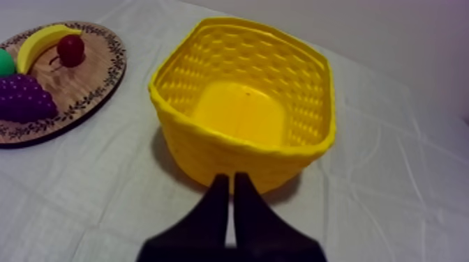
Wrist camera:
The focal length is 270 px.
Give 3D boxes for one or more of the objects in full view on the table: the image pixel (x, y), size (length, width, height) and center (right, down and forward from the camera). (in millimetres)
1. yellow plastic basket: [236, 95], [220, 182, 106], [12, -34, 323] mm

